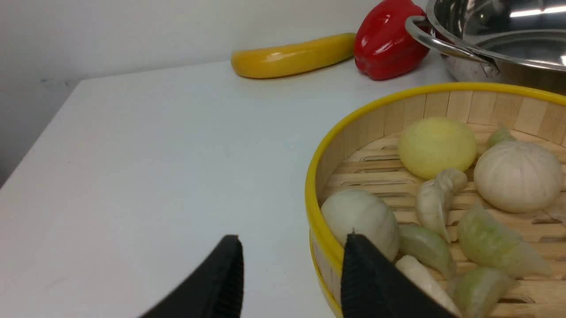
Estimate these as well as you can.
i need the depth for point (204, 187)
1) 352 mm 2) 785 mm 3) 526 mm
1
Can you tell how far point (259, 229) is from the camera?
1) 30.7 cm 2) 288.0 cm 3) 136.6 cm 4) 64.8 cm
1
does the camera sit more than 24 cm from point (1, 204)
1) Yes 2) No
1
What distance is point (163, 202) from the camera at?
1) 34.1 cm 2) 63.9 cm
1
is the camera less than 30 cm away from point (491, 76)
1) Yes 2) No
2
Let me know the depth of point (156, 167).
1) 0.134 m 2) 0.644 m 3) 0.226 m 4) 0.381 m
4
